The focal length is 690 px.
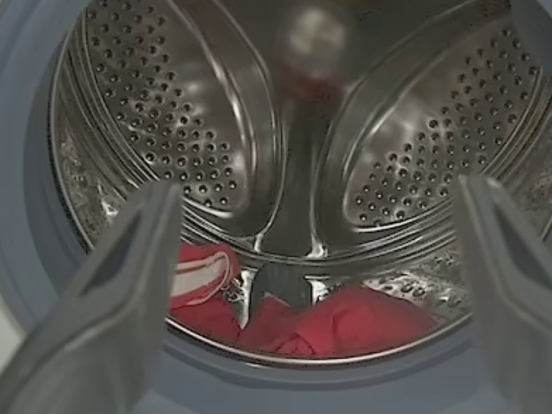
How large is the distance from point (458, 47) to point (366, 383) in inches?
15.19

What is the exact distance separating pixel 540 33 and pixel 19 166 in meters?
0.272

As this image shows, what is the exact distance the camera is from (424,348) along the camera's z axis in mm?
469

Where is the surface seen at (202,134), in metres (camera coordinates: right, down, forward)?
(-0.080, -0.079, 0.766)

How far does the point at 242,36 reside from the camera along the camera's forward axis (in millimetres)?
698

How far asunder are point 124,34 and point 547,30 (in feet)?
1.604

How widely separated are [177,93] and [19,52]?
1.408ft

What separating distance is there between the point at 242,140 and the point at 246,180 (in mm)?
48

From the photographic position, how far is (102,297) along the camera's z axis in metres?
0.089

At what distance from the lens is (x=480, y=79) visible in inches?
28.08

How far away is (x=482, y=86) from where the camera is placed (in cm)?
71.8

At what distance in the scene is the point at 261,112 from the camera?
74.1cm

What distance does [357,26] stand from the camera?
0.689 metres

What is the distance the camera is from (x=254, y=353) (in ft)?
1.639

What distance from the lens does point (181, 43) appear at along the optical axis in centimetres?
71.7

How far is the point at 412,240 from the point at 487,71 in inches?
8.30

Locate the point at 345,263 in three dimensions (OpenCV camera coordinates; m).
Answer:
(0.078, 0.064, 0.800)

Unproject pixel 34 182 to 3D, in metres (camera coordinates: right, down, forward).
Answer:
(-0.128, -0.013, 0.380)
